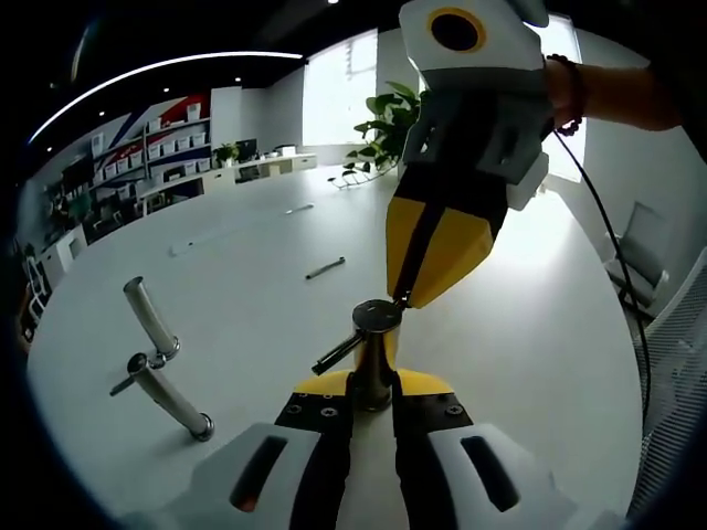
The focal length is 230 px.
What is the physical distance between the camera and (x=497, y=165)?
0.086 m

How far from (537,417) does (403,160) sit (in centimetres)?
17.6

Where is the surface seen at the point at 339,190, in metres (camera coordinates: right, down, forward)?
(-0.076, -0.211, 0.605)

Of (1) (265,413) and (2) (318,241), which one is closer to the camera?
(1) (265,413)

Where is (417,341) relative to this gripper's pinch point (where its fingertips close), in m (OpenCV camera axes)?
(0.032, -0.006, 0.045)

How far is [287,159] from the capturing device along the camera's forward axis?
2.927 meters

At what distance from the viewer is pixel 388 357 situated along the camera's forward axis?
3.64 inches

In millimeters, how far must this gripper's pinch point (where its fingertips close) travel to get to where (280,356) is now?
70

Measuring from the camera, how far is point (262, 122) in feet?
14.190

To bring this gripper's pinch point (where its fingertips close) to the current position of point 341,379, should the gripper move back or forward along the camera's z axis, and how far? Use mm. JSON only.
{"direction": "back", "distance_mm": 18}

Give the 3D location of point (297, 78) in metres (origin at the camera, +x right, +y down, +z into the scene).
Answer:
(-1.376, -3.721, 3.305)

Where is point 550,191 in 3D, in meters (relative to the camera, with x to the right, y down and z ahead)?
(1.314, -0.554, 1.232)

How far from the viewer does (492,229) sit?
8.6cm

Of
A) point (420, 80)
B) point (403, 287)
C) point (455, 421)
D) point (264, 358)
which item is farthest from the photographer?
point (420, 80)

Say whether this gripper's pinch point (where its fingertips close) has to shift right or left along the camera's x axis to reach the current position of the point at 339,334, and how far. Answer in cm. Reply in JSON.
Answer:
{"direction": "left", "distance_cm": 2.4}

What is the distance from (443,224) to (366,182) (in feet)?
2.176

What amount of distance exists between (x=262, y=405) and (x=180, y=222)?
20.78 inches

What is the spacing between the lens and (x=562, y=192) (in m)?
1.477

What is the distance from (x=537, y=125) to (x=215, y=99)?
19.319 ft

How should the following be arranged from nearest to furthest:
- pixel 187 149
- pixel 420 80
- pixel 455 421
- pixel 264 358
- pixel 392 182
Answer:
pixel 455 421, pixel 264 358, pixel 392 182, pixel 420 80, pixel 187 149

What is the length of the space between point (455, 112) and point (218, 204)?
633mm

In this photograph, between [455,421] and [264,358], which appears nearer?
[455,421]

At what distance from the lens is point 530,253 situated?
29.9cm

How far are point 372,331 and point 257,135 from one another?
5.914m

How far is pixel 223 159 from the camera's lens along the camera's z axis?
97.65 inches

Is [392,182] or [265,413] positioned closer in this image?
[265,413]

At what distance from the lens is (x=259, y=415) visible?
10.4cm
